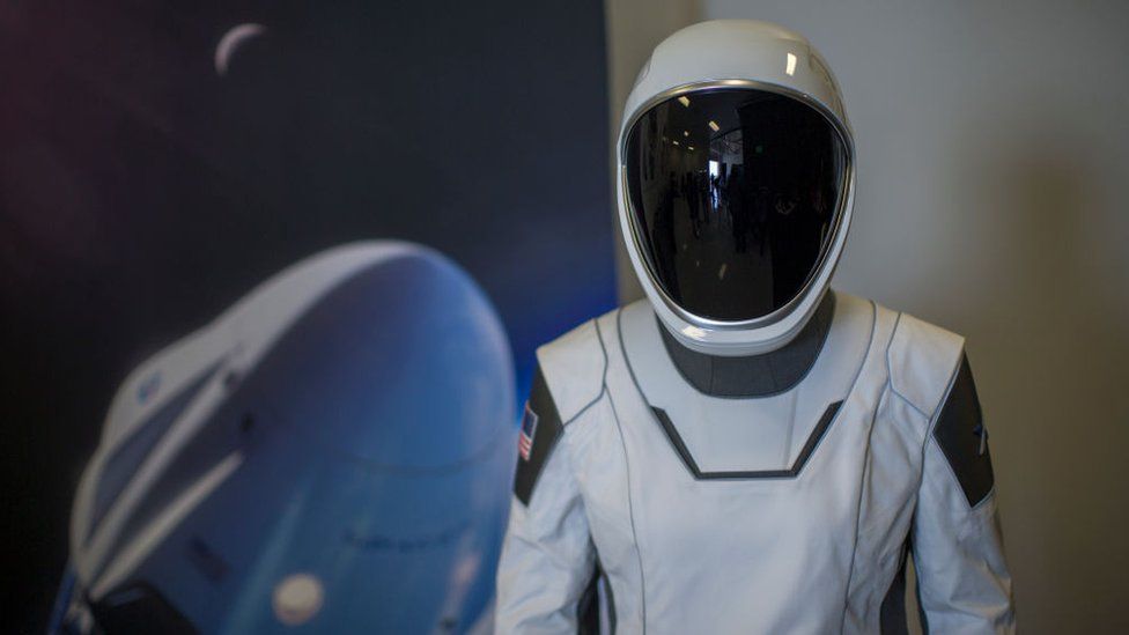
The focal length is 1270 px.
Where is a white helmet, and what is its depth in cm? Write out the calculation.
Location: (735, 184)
Opposite edges: (735, 20), (735, 353)
Apparent span = 353 - 20 = 333 px
True span ≈ 35.0 cm
Depth = focal length · true span / apparent span = 1270 · 35.0 / 333 = 133.5 cm
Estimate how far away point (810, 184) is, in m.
1.328
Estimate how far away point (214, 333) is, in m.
1.656
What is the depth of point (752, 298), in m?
1.341
